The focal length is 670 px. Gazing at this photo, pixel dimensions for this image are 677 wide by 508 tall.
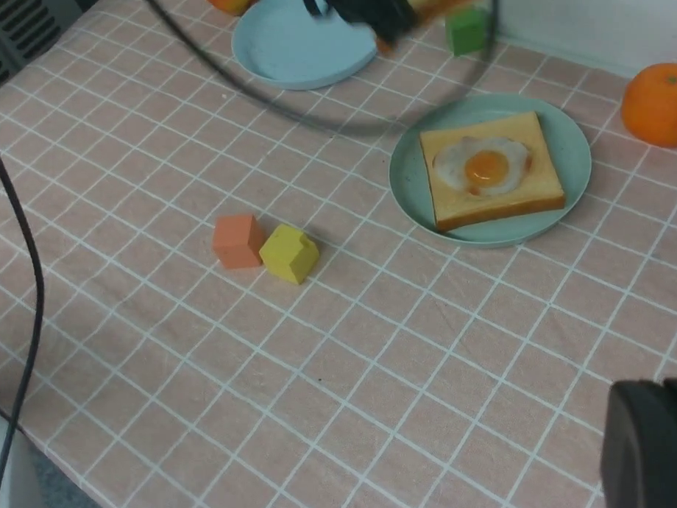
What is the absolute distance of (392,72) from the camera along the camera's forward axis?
747 mm

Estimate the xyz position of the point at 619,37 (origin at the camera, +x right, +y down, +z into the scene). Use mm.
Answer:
(277, -214, 648)

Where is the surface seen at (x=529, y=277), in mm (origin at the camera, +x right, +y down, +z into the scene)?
(163, 20, 560)

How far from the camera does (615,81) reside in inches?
26.36

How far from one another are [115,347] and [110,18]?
0.516 meters

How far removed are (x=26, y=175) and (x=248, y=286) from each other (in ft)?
1.074

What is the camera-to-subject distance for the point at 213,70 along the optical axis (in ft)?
2.661

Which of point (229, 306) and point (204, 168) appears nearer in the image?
point (229, 306)

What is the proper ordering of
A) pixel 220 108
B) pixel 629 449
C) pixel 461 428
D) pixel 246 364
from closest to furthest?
1. pixel 629 449
2. pixel 461 428
3. pixel 246 364
4. pixel 220 108

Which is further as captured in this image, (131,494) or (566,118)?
(566,118)

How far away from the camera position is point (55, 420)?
0.583 m

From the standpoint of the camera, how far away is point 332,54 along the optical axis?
29.98 inches

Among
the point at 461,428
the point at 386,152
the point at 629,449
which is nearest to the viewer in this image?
the point at 629,449

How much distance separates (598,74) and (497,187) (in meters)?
0.202

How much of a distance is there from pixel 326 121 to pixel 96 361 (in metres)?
0.332

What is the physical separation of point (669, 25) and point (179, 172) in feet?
1.657

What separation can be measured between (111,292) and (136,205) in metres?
0.107

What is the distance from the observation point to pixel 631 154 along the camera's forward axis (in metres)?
0.612

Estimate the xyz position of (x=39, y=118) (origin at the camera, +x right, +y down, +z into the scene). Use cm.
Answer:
(-35.3, -16.0, 83.1)

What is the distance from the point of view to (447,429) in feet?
1.641

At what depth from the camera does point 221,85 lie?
0.796m

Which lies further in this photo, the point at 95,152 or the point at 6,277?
the point at 95,152

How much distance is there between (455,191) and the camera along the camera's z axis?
60.2 cm
